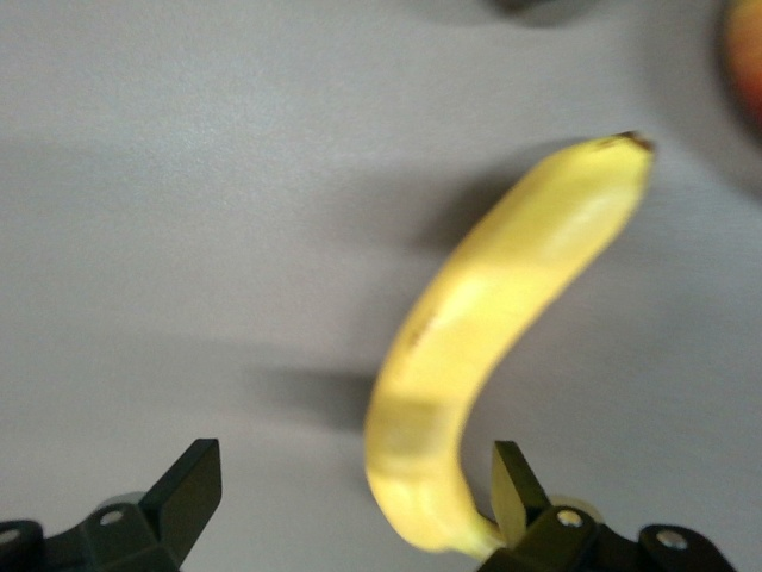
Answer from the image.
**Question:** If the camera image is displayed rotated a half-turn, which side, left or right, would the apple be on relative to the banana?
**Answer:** left

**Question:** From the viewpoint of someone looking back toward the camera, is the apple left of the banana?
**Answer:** yes

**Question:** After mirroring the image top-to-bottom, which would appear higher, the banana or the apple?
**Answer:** the banana

